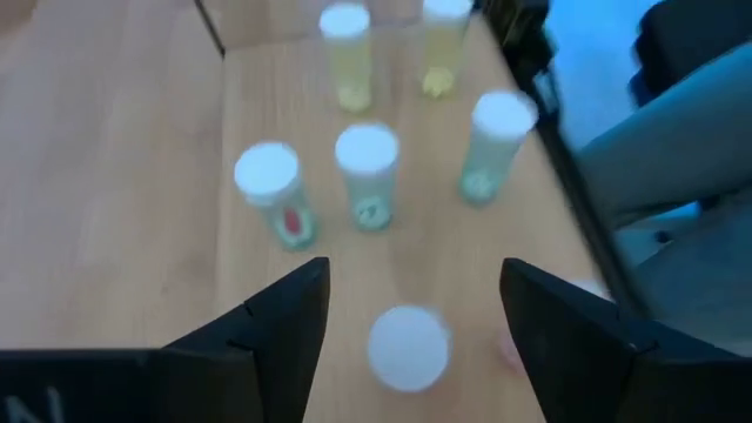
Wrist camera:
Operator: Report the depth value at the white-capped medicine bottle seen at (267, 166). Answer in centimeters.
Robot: 15.7 centimeters
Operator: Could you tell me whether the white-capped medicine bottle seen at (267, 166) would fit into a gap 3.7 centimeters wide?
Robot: Yes
